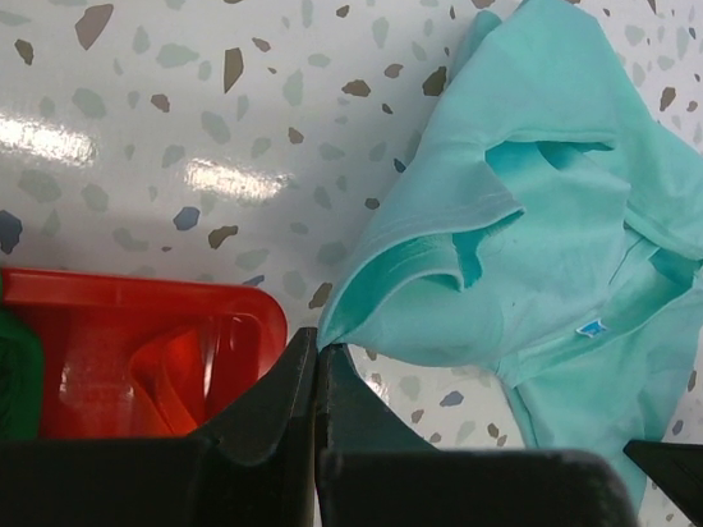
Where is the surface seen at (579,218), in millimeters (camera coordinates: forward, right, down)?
(316, 145, -29)

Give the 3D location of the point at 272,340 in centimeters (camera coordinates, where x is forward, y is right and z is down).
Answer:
(22.9, -3.6, 3.6)

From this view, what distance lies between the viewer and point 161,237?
0.921 feet

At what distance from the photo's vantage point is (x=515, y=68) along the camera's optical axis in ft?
0.924

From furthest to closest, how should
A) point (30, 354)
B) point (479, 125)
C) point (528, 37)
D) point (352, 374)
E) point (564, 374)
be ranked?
point (564, 374), point (528, 37), point (479, 125), point (30, 354), point (352, 374)

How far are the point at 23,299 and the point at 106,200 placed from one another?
0.092 m

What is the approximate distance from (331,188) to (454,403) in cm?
18.0

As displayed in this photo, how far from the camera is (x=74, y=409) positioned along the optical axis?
265mm

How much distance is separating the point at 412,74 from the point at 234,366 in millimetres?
218

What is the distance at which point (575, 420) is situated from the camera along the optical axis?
0.388 m

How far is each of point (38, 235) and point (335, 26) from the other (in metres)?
0.210

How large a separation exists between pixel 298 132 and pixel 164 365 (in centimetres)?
15.5

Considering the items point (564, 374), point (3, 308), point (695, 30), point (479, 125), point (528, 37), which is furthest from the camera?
point (695, 30)

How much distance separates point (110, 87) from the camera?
264 millimetres

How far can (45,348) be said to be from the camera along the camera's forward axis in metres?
0.253

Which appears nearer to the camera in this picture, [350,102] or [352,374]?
[352,374]

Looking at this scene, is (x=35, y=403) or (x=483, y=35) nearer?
(x=35, y=403)

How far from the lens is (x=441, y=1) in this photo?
1.094ft

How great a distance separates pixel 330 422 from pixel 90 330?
22.9 centimetres

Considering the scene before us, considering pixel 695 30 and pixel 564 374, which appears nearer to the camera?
pixel 564 374

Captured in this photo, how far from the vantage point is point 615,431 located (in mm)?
404

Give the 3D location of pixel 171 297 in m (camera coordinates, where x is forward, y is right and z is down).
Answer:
(0.216, -0.078, 0.015)

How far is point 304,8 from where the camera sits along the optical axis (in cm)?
29.9
